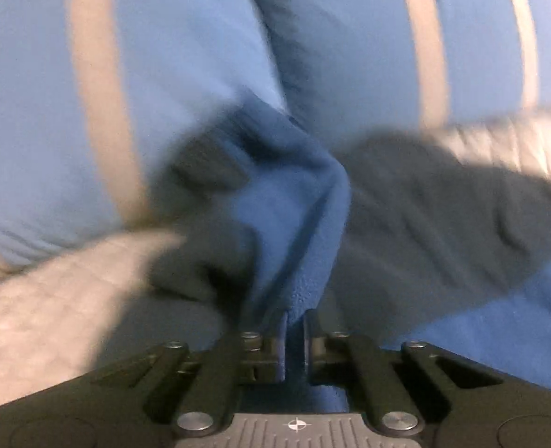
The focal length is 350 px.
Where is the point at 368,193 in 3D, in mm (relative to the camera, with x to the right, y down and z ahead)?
(79, -26, 285)

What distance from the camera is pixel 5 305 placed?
0.967ft

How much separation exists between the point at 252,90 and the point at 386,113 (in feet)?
0.552

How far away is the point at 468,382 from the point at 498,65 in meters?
0.500

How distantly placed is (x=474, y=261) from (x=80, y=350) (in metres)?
0.338

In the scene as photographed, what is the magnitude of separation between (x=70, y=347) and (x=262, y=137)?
0.261m

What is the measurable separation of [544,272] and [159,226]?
37.8 centimetres

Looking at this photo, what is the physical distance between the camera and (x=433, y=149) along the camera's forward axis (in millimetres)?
311

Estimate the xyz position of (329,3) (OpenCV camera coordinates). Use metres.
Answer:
(0.057, -0.247, 0.325)

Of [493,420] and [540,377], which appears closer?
[493,420]

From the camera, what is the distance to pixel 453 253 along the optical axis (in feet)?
0.786

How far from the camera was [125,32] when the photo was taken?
28.0cm

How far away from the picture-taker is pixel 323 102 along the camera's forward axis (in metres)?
0.377

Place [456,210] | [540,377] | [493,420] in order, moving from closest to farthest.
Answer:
[493,420], [540,377], [456,210]

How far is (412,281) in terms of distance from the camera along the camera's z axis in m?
0.218

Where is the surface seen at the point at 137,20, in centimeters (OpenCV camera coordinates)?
(-14.0, -20.4, 28.1)

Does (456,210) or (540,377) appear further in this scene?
(456,210)

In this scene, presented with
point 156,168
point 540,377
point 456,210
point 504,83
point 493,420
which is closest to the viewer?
point 493,420

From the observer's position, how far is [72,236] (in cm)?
34.1

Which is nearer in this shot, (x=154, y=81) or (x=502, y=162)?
(x=154, y=81)

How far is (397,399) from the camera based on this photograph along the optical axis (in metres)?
0.060

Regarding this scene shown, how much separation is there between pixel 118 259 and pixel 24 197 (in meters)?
0.126

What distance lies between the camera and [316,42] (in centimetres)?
34.3
